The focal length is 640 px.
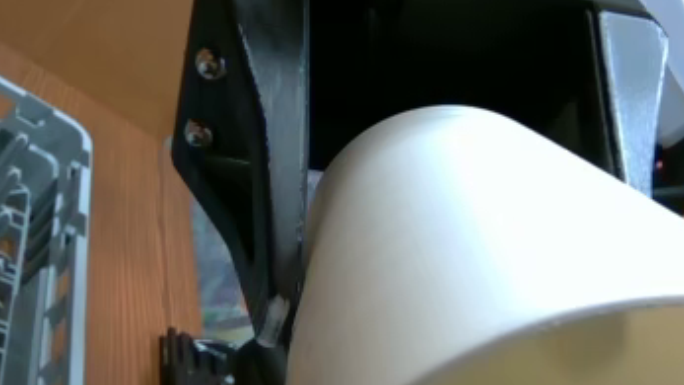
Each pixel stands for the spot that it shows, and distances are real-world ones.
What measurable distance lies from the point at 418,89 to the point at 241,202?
0.06m

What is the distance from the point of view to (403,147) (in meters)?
0.11

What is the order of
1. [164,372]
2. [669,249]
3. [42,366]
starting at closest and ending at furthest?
[669,249] < [42,366] < [164,372]

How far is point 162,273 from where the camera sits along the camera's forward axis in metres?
0.70

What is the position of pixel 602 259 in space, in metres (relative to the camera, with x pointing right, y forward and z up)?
(0.027, 0.071, -0.007)

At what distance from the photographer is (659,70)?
152 mm

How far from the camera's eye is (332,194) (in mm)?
119

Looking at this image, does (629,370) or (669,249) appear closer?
(669,249)

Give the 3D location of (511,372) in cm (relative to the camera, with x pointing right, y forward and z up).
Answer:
(3.1, 12.3, -3.4)

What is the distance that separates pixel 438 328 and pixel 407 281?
0.038 feet

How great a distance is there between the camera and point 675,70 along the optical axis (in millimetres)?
358

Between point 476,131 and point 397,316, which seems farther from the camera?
point 476,131

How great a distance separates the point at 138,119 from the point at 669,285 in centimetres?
90.9

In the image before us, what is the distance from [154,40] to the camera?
84.8cm

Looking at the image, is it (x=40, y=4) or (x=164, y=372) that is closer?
(x=164, y=372)

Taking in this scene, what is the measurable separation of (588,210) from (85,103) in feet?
2.83

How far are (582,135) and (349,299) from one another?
0.09 metres

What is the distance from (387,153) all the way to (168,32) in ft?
2.62

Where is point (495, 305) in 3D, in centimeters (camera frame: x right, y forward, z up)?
(1.5, 6.7, -1.1)

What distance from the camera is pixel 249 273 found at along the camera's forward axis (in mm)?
120

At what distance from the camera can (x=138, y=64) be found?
0.86m

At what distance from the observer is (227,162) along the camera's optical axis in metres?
0.15

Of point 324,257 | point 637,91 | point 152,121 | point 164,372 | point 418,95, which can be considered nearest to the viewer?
point 324,257
